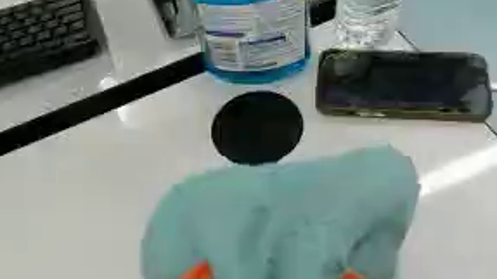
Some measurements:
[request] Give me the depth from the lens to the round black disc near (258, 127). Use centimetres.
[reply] Depth: 40.6 cm.
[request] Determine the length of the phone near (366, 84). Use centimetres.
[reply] Approximately 16.1 cm.
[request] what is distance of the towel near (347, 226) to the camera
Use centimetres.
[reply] 14.3 cm, roughly.
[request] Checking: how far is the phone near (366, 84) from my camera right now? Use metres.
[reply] Roughly 0.404 m.
